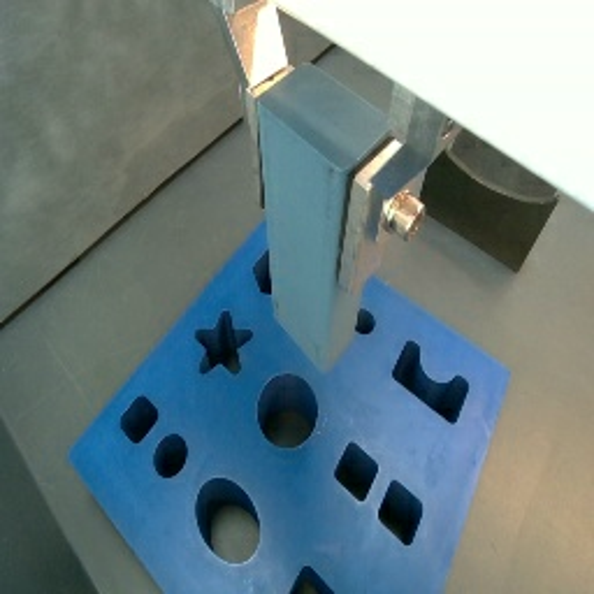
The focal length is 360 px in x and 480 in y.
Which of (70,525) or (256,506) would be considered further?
(70,525)

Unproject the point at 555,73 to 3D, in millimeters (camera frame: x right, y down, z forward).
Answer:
(45, -29, 60)

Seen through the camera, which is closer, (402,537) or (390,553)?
(390,553)

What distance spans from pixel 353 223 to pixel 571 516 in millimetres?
285

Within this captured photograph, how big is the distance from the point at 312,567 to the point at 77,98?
411mm

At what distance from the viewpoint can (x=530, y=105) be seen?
0.211 ft

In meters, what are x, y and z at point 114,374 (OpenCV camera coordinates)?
(-0.160, 0.052, 0.330)

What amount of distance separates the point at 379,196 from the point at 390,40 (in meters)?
0.036

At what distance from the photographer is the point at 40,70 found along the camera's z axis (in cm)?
37.0

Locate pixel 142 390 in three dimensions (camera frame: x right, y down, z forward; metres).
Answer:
(-0.108, 0.051, 0.267)

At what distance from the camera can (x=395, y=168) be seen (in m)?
0.107

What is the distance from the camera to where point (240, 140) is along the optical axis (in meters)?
0.490

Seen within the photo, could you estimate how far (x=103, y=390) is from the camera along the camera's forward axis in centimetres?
32.2

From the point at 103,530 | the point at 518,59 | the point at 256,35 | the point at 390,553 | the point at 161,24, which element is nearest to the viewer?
the point at 518,59

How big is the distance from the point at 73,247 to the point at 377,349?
0.325 metres

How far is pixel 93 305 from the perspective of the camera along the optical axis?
0.367 metres

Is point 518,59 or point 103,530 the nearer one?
point 518,59

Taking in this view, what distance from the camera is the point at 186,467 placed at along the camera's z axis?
0.791ft

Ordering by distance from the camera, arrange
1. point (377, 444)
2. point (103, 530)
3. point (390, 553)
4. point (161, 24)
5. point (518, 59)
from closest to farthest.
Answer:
point (518, 59) < point (390, 553) < point (377, 444) < point (103, 530) < point (161, 24)

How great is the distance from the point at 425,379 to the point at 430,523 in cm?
7.9

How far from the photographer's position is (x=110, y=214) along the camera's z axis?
40.7 cm

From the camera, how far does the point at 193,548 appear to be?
218 mm

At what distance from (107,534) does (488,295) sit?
0.377 meters
